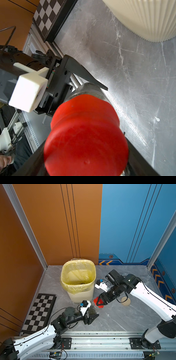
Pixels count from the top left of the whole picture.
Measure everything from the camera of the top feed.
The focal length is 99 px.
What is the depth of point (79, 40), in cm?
39.5
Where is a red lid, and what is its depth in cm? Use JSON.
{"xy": [86, 137], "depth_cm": 6.1}
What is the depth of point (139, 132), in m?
0.298
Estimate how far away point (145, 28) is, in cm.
19.8
